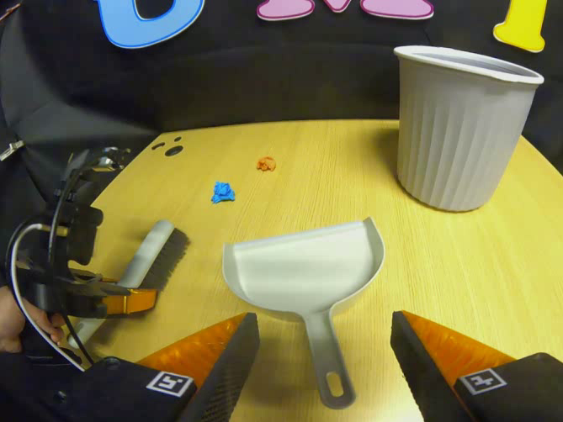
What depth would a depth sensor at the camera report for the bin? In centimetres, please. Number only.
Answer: 24.1
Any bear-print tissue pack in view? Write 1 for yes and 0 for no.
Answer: 0
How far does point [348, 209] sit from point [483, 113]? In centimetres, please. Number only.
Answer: 24.6
